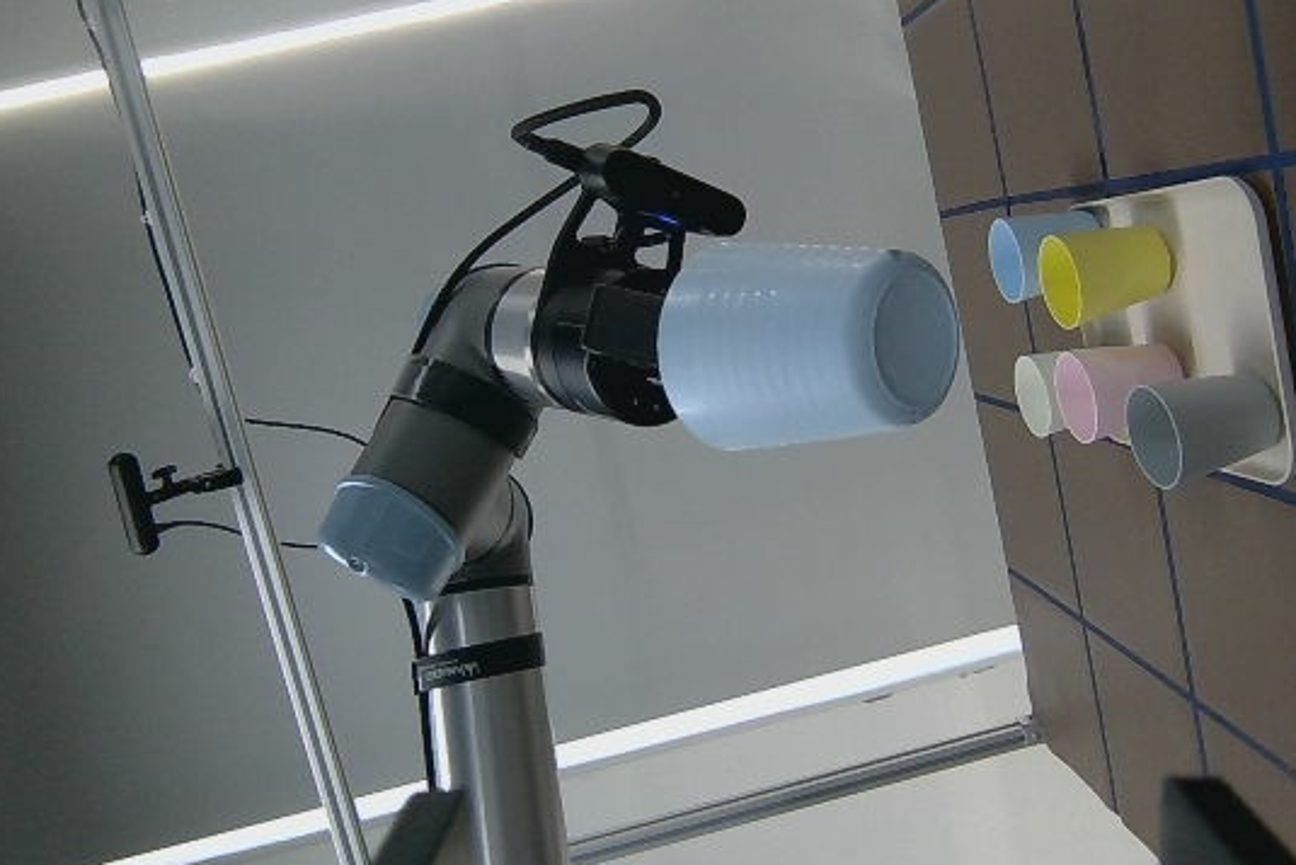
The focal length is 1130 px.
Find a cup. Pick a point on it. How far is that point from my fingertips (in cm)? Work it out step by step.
Where the fingertips would meet: pixel (809, 810), depth: about 16.0 cm
Cup: pixel (1197, 427), depth: about 77.0 cm
Ahead = object depth - fingertip depth = 77.0 - 16.0 = 61.0 cm
Right of the fingertips: about 31.0 cm
Down from the fingertips: about -4.2 cm
Distance = sqrt(ahead^2 + right^2 + down^2) = sqrt(61.0^2 + 31.0^2 + (-4.2)^2) = 68.6 cm
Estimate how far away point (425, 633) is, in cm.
71.4
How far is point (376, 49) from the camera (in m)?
2.511
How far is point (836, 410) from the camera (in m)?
0.449
